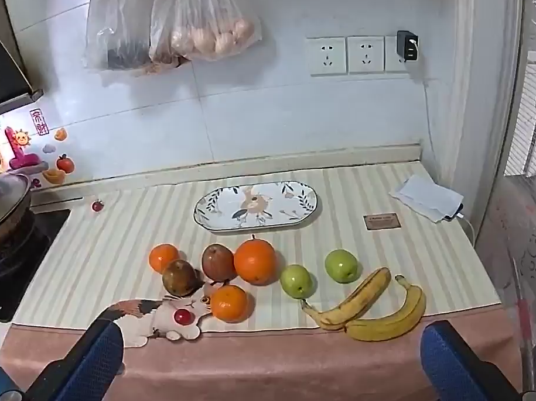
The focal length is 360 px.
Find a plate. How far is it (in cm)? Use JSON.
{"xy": [274, 203], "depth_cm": 82.2}
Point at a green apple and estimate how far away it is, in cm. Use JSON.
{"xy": [342, 266], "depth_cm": 61.3}
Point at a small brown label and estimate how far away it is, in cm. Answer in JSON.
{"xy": [385, 219], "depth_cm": 74.2}
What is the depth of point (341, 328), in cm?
55.3
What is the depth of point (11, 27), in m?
0.637
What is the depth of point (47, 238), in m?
0.836
